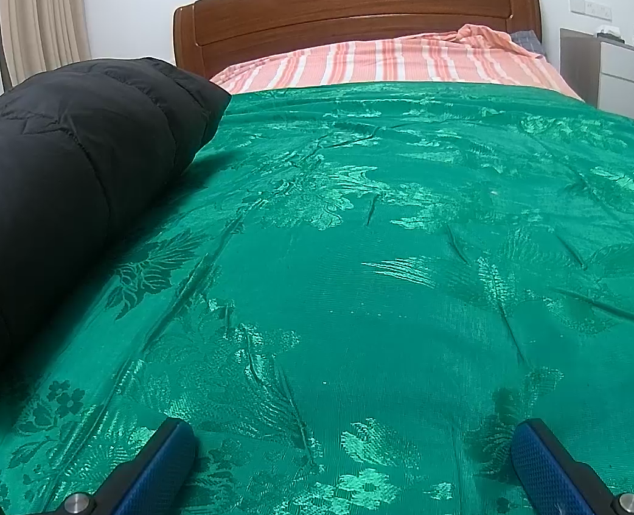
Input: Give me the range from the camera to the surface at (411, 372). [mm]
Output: 127
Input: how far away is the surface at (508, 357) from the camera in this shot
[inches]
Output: 4.9
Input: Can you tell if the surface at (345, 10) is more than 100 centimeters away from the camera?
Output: Yep.
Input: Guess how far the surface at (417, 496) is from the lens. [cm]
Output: 8.9
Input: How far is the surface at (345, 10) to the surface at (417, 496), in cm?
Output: 186.7
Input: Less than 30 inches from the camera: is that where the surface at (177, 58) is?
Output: Nope.
